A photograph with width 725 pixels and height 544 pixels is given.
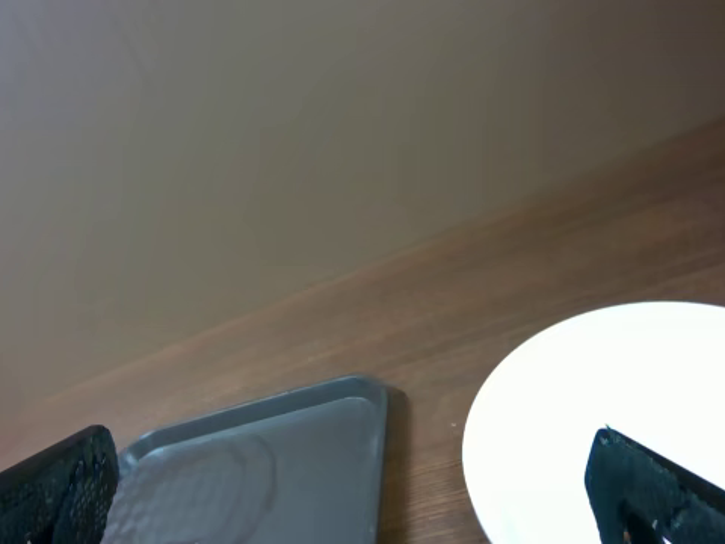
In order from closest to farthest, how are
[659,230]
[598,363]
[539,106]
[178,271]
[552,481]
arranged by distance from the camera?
[552,481] < [598,363] < [659,230] < [539,106] < [178,271]

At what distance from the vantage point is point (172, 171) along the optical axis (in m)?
0.579

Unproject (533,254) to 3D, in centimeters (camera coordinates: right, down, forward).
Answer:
(16.4, -1.7, 47.4)

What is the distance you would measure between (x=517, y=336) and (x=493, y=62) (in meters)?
0.309

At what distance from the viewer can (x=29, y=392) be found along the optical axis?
2.407ft

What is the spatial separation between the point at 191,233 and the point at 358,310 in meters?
0.249

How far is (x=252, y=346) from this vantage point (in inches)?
22.32

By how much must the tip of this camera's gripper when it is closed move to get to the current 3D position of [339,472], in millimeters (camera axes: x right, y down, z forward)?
(-14, 106, 249)

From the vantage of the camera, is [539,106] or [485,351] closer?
[485,351]

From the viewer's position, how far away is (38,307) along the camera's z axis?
0.666m

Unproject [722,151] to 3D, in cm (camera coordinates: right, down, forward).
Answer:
(35.5, -11.8, 48.5)

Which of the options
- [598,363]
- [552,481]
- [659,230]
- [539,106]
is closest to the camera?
[552,481]

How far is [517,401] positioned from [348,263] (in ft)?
1.197

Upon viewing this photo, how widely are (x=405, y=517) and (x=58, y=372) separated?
64.1 centimetres

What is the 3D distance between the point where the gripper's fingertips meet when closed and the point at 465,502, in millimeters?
221

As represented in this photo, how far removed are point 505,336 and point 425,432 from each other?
4.14 inches

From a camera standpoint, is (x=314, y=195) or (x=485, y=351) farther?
(x=314, y=195)

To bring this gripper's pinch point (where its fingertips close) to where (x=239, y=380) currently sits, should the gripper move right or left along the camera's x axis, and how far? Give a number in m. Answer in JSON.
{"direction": "left", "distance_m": 0.128}

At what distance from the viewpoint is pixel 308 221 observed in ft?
2.008

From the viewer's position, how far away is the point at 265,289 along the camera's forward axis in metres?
0.659

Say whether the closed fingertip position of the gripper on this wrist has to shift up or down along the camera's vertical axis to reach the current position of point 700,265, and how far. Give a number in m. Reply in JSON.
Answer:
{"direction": "up", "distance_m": 0.039}

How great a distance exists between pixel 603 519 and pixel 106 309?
702mm

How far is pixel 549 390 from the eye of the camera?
0.307m

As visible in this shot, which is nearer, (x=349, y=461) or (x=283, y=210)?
(x=349, y=461)

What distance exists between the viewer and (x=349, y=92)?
1.768 feet

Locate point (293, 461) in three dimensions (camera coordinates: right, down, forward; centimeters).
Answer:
(-5.2, 14.4, 37.2)

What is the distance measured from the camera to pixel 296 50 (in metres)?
0.517
